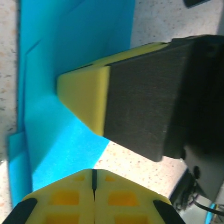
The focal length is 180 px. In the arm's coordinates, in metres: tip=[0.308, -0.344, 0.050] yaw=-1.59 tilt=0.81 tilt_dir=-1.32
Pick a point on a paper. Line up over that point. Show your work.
Paper: at (60, 56)
Spot straight below the gripper: (53, 152)
Offset right in the image: about 0.008 m
Offset up in the image: about 0.060 m
Image right, in the arm's axes = (cos(yaw), sin(yaw)) = (cos(-1.59), sin(-1.59)) = (-0.019, -1.000)
Image up, in the arm's axes = (-sin(yaw), cos(yaw)) = (1.000, -0.019)
Move = offset right * image right + offset up * image up = 0.008 * (-0.019, -1.000) + 0.060 * (1.000, -0.019) = (0.060, -0.009) m
Goal = tip + move = (0.308, -0.344) + (0.060, -0.009) = (0.368, -0.353) m
Length of the move = sqrt(0.060^2 + (-0.009)^2) = 0.061 m
Lined up before moving (within 0.02 m)? 0.061 >= 0.02, so no
